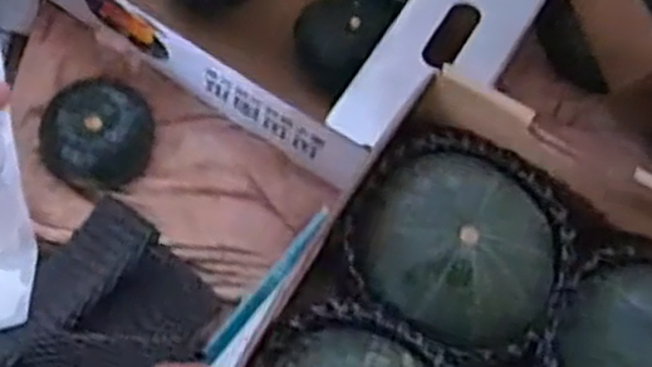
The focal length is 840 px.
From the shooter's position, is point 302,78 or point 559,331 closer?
point 559,331

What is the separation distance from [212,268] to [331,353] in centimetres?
23.8

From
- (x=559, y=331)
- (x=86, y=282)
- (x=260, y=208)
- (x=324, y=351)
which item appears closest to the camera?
(x=324, y=351)

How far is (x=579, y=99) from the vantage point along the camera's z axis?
2.531 ft

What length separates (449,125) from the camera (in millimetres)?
488

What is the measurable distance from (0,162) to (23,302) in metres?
0.104

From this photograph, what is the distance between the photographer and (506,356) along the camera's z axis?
47.5 cm

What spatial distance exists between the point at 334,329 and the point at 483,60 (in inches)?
12.26

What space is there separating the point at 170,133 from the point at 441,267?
0.305m

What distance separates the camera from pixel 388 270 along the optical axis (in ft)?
1.513

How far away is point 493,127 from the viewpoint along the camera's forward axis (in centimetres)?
48.5

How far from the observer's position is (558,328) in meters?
0.481

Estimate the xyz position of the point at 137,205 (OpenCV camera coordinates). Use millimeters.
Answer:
(-150, 18, 662)

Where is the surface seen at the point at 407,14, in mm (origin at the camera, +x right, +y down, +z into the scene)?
(65, -137, 691)

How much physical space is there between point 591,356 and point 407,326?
9.3 cm

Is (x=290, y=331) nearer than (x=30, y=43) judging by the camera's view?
Yes

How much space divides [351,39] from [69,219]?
27.3cm

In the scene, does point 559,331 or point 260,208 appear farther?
point 260,208

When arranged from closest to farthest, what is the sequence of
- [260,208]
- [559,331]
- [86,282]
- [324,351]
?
[324,351] < [559,331] < [86,282] < [260,208]

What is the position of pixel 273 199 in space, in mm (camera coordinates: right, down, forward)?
(-43, 12, 682)

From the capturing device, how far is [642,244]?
1.653 feet

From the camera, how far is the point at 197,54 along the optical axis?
0.657 metres

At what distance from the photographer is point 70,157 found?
2.062ft
